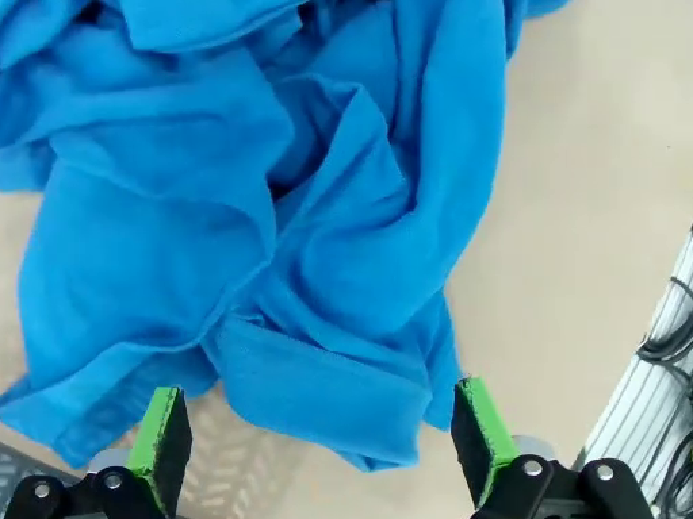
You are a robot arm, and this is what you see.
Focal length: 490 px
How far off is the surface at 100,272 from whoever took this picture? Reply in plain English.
Seen from the camera, the surface at 100,272 lies at a depth of 16.7 centimeters.

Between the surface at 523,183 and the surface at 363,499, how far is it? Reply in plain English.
The distance separating the surface at 363,499 and the surface at 523,183 is roughly 20.2 centimeters.

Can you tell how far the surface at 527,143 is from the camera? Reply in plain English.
From the viewpoint of this photo, the surface at 527,143 is 23.9 centimeters away.

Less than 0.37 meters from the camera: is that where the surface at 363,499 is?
yes

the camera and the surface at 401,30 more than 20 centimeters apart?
no

